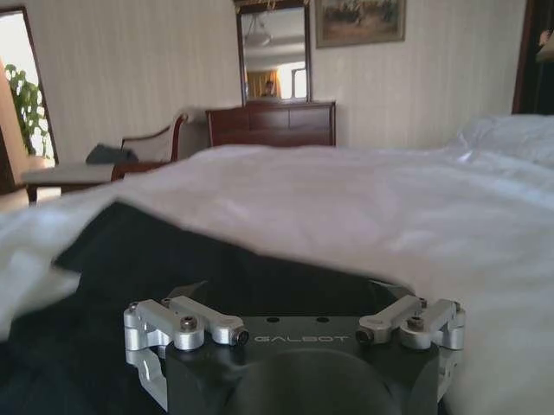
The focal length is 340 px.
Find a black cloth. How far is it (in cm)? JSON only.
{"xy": [62, 356], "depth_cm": 19.1}
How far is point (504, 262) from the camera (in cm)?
31.7
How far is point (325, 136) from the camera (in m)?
2.93
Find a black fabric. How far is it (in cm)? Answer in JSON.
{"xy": [102, 155], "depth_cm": 346.2}
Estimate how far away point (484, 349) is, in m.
0.20
